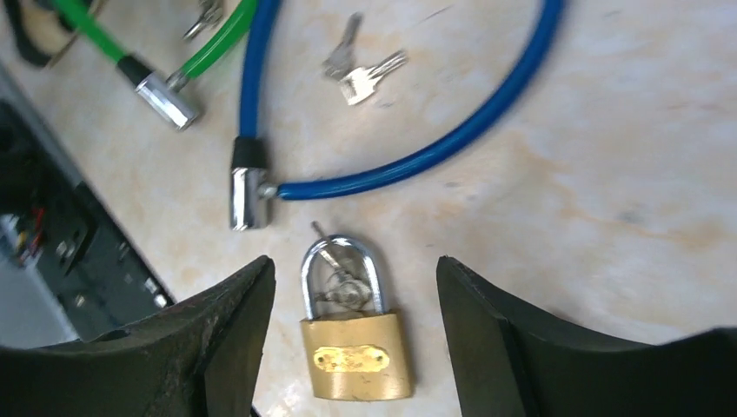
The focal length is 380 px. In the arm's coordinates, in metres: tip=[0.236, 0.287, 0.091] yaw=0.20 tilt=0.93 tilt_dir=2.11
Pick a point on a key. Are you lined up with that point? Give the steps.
Key: at (359, 82)
Where the gripper would land if lowered vertically: (413, 245)
Error right in the picture ≈ -0.033 m
Error up in the picture ≈ 0.096 m
Picture right, in the arm's axes = (cos(yaw), sin(yaw)) = (cos(0.20), sin(0.20)) = (0.980, 0.199)
Picture up, in the arm's axes = (-sin(yaw), cos(yaw)) = (-0.199, 0.980)
Move = error right × picture right + error up × picture up = -0.033 × (0.980, 0.199) + 0.096 × (-0.199, 0.980) = (-0.051, 0.088) m
New position = tip + move = (0.236, 0.287) + (-0.051, 0.088) = (0.185, 0.375) m
Length of the move = √((-0.051)² + 0.088²) = 0.102 m
Lined up (within 0.02 m)? 0.102 ≥ 0.02, so no
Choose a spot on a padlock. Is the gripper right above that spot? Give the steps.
Padlock: at (354, 339)
Where the gripper would land if lowered vertically: (413, 245)
Error right in the picture ≈ -0.032 m
Error up in the picture ≈ -0.056 m
Picture right, in the arm's axes = (cos(yaw), sin(yaw)) = (cos(0.20), sin(0.20)) = (0.980, 0.199)
Picture up, in the arm's axes = (-sin(yaw), cos(yaw)) = (-0.199, 0.980)
Move = error right × picture right + error up × picture up = -0.032 × (0.980, 0.199) + (-0.056) × (-0.199, 0.980) = (-0.020, -0.061) m
New position = tip + move = (0.236, 0.287) + (-0.020, -0.061) = (0.216, 0.226) m
Length of the move = √((-0.020)² + (-0.061)²) = 0.064 m
Lined up (within 0.02 m)? 0.064 ≥ 0.02, so no
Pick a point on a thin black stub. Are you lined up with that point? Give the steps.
Thin black stub: at (249, 148)
Where the gripper would land if lowered vertically: (413, 245)
Error right in the picture ≈ -0.105 m
Error up in the picture ≈ 0.060 m
Picture right, in the arm's axes = (cos(yaw), sin(yaw)) = (cos(0.20), sin(0.20)) = (0.980, 0.199)
Picture up, in the arm's axes = (-sin(yaw), cos(yaw)) = (-0.199, 0.980)
Move = error right × picture right + error up × picture up = -0.105 × (0.980, 0.199) + 0.060 × (-0.199, 0.980) = (-0.115, 0.038) m
New position = tip + move = (0.236, 0.287) + (-0.115, 0.038) = (0.121, 0.325) m
Length of the move = √((-0.115)² + 0.038²) = 0.121 m
Lined up (within 0.02 m)? 0.121 ≥ 0.02, so no
